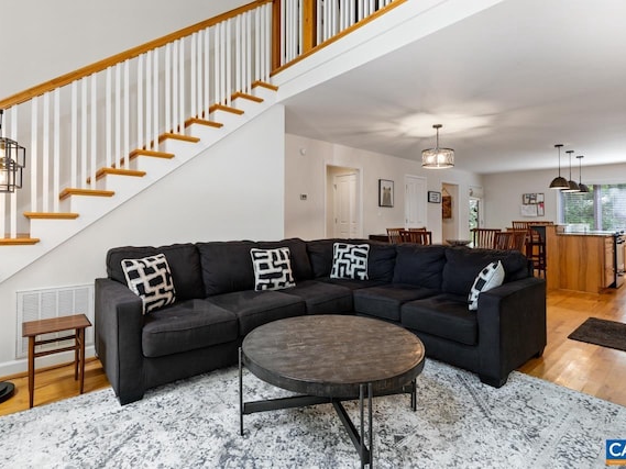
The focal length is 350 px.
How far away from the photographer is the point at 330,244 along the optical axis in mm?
4011

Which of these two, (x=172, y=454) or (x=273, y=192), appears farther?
(x=273, y=192)

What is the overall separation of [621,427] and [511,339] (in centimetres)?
67

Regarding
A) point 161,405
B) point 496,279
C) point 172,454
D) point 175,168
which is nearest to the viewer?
point 172,454

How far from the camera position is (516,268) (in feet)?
9.17

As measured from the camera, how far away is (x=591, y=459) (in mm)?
1600

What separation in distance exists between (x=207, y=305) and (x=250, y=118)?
2218 millimetres

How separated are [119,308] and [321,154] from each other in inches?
170

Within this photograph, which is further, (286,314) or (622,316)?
(622,316)

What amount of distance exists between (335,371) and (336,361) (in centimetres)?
10

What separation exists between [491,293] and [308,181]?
12.1 ft

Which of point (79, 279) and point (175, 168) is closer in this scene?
point (79, 279)

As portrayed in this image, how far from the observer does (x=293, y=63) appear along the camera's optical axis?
377cm

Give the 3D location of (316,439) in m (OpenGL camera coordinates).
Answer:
(0.02, -1.03, -1.74)

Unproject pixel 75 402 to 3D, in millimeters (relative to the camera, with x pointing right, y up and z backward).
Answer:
(-1451, -1028, -2120)

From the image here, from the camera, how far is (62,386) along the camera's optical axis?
7.74 ft

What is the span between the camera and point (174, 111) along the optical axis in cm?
335

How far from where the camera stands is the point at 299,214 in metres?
5.42

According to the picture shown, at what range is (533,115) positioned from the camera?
14.1ft

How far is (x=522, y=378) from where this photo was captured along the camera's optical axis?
2.43m

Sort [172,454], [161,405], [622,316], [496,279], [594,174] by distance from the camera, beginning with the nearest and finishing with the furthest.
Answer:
1. [172,454]
2. [161,405]
3. [496,279]
4. [622,316]
5. [594,174]

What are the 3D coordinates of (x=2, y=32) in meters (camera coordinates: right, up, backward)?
(-2.77, 1.81, -3.10)

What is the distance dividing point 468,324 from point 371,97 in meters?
2.58
